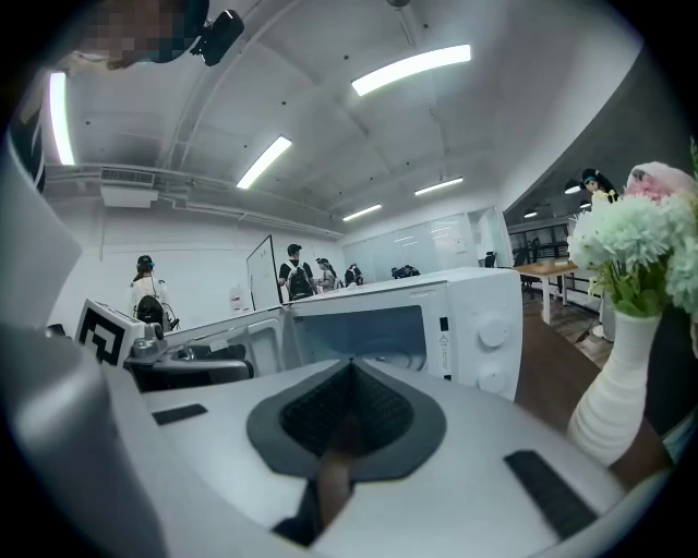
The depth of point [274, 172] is 321 centimeters.
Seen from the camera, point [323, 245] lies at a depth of 529 centimeters.
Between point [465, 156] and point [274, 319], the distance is 566 centimeters.
